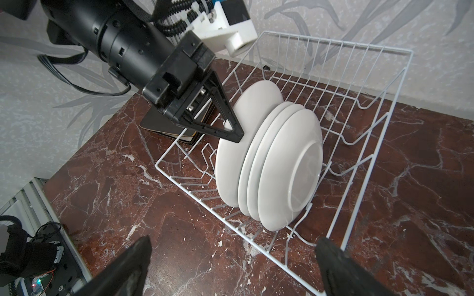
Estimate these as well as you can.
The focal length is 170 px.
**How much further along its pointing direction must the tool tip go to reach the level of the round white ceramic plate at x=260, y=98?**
approx. 7.2 in

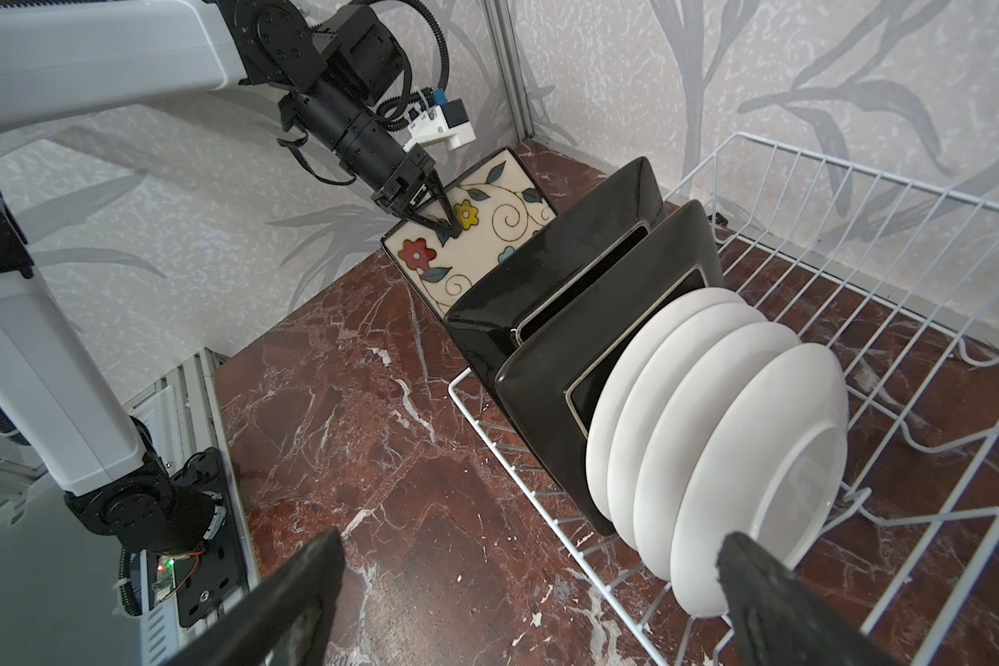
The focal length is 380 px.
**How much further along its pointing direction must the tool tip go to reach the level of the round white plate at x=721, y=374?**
approx. 5.4 in

